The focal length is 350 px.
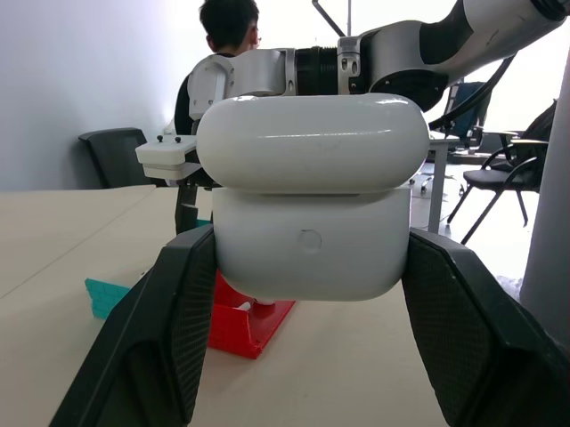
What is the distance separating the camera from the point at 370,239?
0.275 feet

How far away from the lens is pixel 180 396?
0.065 m

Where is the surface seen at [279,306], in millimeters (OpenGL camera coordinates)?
(-4, -76, -291)

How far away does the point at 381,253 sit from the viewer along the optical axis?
0.277 feet

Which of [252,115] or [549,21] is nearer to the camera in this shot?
[252,115]

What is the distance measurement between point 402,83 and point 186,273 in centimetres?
25.2

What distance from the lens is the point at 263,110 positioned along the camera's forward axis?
80 millimetres

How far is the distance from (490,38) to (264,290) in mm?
261

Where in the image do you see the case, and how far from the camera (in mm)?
[312, 195], 85 mm

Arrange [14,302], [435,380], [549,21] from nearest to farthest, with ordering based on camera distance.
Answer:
[435,380], [549,21], [14,302]

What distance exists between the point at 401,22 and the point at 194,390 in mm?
287

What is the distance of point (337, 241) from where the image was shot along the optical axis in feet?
0.276

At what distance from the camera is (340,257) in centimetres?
8.5

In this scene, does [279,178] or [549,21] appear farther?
[549,21]

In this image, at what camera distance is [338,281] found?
0.285ft

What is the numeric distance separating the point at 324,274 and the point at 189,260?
0.107 ft

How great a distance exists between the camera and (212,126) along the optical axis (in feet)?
0.270

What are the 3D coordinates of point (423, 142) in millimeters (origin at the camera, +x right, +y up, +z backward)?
(31, 16, -78)
